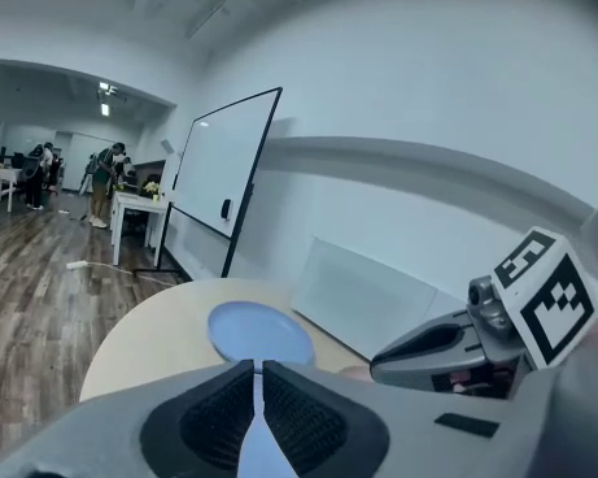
By my estimate, the whiteboard at 228,164 is 113.2 cm from the camera.
The z-distance from the camera to the spot at pixel 354,398 is 6.2 cm.
In the comparison between the spot at pixel 142,117 and the spot at pixel 88,222, the closer to the camera is the spot at pixel 88,222.
A string stretched from the spot at pixel 142,117 to the whiteboard at 228,164 would measure 489.7 cm.
